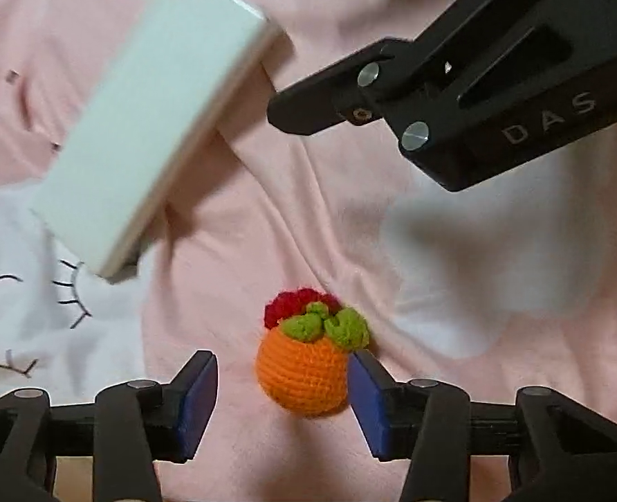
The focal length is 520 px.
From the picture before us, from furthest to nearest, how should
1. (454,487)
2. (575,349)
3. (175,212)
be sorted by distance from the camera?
(175,212)
(575,349)
(454,487)

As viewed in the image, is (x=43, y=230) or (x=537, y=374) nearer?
(x=537, y=374)

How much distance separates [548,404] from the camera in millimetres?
89

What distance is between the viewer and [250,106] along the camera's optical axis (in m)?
0.22

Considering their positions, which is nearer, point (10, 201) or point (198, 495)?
point (198, 495)

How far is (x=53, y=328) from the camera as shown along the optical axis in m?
0.25

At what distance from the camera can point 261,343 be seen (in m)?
0.21

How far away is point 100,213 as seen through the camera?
23.4cm

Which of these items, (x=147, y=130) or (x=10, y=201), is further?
(x=10, y=201)

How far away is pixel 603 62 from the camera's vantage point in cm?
6.5

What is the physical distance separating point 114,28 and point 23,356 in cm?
18.8

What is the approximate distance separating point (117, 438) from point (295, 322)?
0.12 meters

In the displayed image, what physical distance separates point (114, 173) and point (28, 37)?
0.630 ft

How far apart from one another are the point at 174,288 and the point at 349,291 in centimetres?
8.4

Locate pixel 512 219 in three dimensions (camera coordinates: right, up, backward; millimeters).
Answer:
(81, 12, -193)

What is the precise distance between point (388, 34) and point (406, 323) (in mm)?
118

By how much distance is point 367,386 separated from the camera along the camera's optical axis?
11.9cm

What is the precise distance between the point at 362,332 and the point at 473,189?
0.07m

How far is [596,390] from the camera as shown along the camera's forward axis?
18.0 cm

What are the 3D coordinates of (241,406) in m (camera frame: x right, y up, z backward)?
(-0.028, -0.067, -0.214)

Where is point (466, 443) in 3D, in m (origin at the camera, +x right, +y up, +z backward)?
(0.027, -0.032, -0.080)

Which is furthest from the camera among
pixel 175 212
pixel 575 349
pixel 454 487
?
pixel 175 212

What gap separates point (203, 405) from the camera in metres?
0.12
